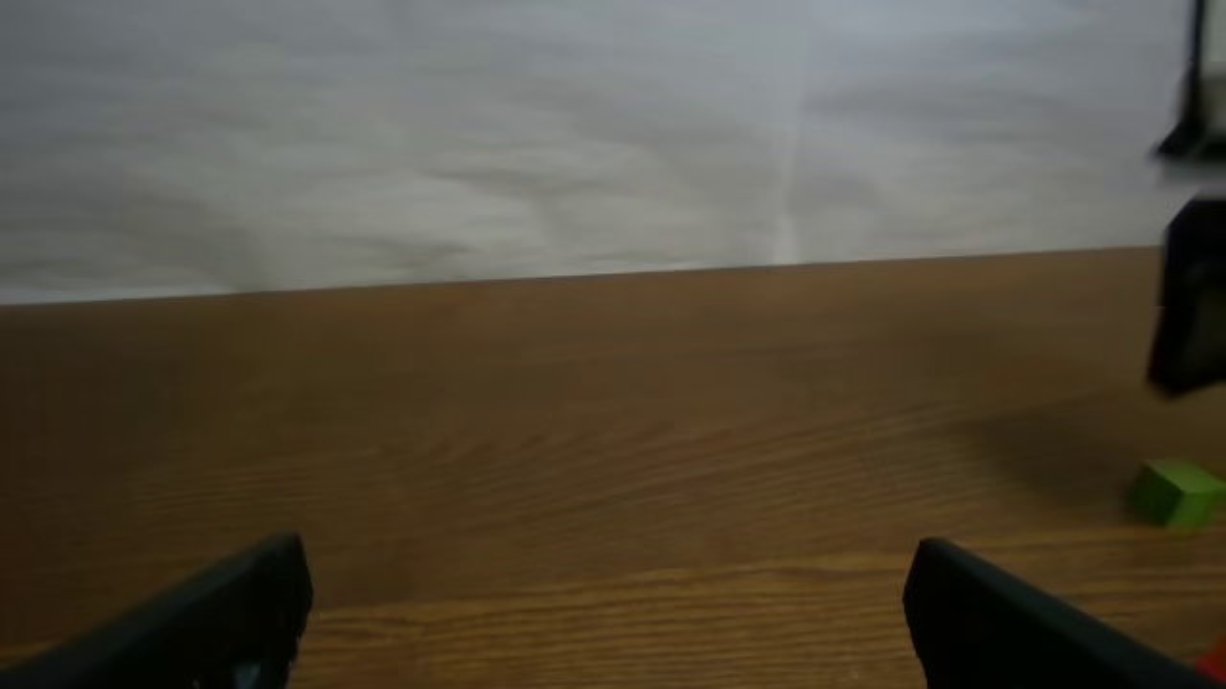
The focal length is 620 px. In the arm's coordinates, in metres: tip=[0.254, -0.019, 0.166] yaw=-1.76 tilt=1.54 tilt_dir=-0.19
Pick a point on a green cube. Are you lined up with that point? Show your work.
Green cube: pixel (1177, 490)
Going straight down, the gripper lands: below the picture
Offset right in the picture ≈ 0.296 m
Offset up in the picture ≈ 0.204 m
Picture right, in the arm's axes = (cos(yaw), sin(yaw)) = (cos(-1.76), sin(-1.76)) = (-0.188, -0.982)
Picture up, in the arm's axes = (-sin(yaw), cos(yaw)) = (0.982, -0.188)
Move = offset right · picture right + offset up · picture up = 0.296 · (-0.188, -0.982) + 0.204 · (0.982, -0.188) = (0.145, -0.329) m
New position = tip + move = (0.254, -0.019) + (0.145, -0.329) = (0.399, -0.348) m
Length of the move = √(0.145² + (-0.329)²) = 0.360 m
Lined up (within 0.02 m)? 0.360 ≥ 0.02, so no
